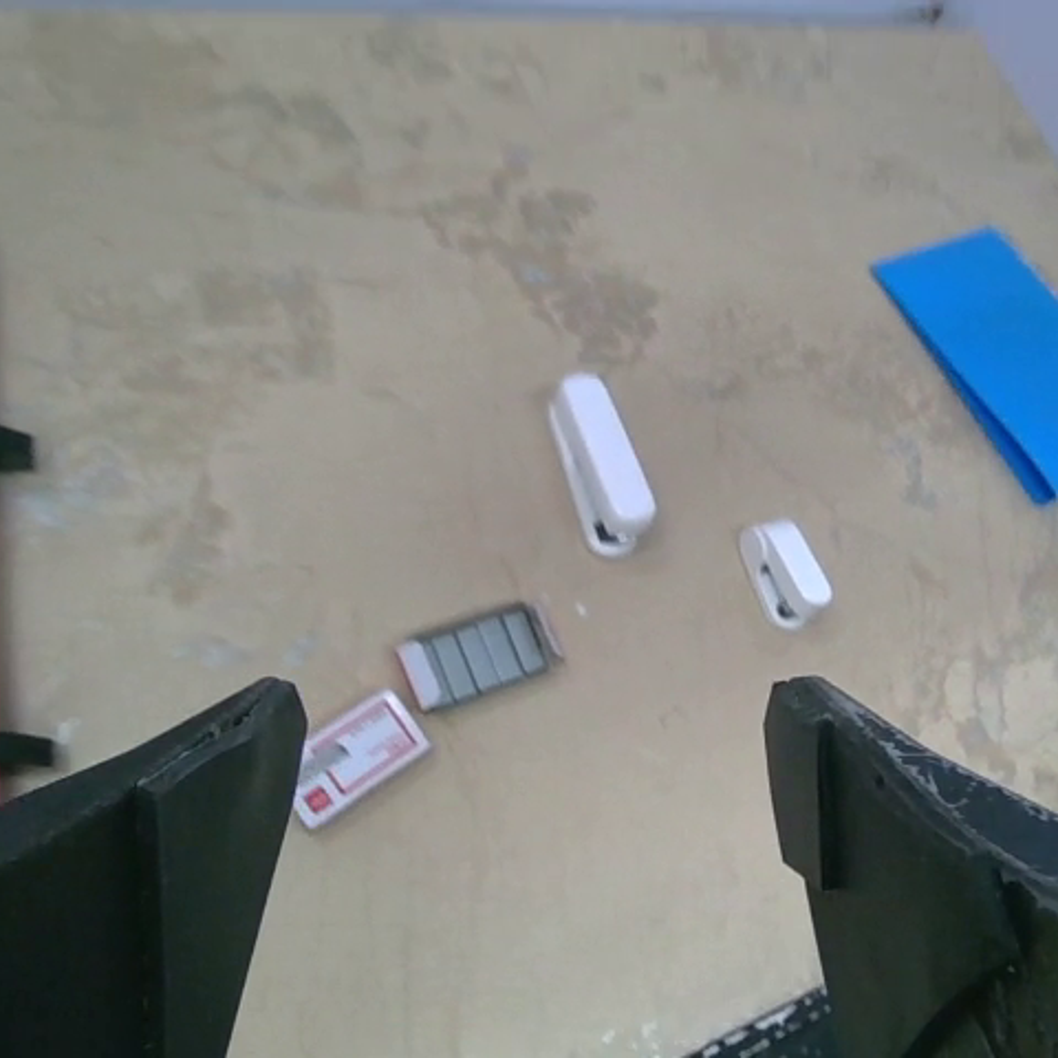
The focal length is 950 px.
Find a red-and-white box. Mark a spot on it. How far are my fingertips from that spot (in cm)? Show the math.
Where the fingertips would meet: at (546, 698), depth ≈ 14.8 cm
Red-and-white box: at (371, 739), depth ≈ 45.9 cm
Ahead = object depth - fingertip depth = 45.9 - 14.8 = 31.1 cm
Right of the fingertips ≈ -10.1 cm
Down from the fingertips ≈ 7.3 cm
Straight-line distance = √(ahead² + right² + down²) = √(31.1² + (-10.1)² + 7.3²) = 33.5 cm
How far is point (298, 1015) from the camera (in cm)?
41.6
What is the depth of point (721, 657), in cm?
55.6
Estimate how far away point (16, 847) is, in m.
0.079
